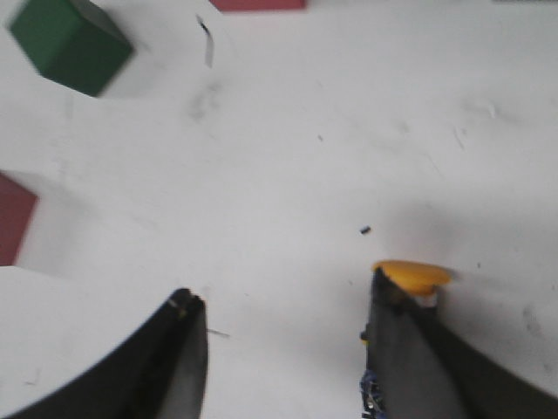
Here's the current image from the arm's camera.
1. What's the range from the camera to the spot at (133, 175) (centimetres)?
Around 30.8 centimetres.
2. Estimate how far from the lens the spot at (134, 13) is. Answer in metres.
About 0.314 metres.
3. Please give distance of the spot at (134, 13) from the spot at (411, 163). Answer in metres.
Estimated: 0.224 metres.
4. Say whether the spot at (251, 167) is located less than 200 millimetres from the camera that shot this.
No.
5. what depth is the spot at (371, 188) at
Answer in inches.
It's roughly 9.8 inches from the lens.
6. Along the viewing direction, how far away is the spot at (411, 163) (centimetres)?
The camera is 24.2 centimetres from the spot at (411, 163).
